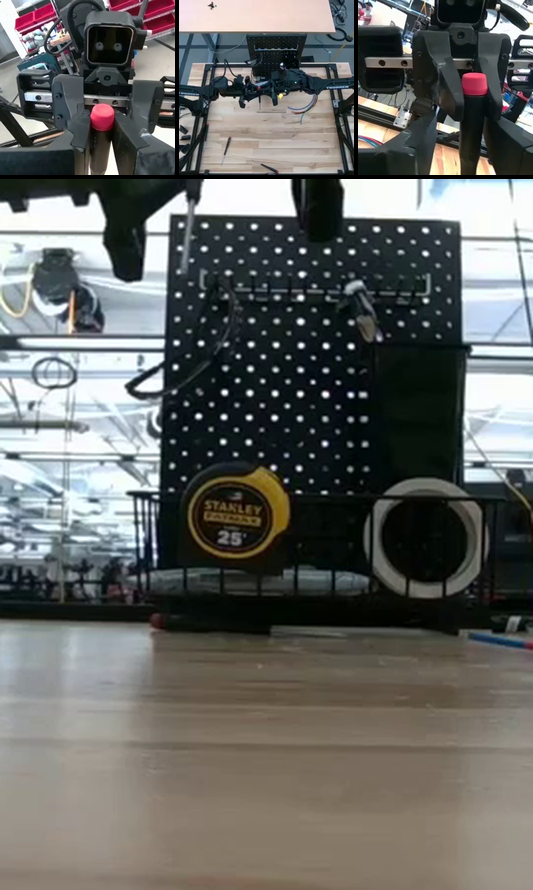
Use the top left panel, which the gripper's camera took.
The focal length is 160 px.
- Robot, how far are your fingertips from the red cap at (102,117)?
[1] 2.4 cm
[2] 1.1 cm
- 1
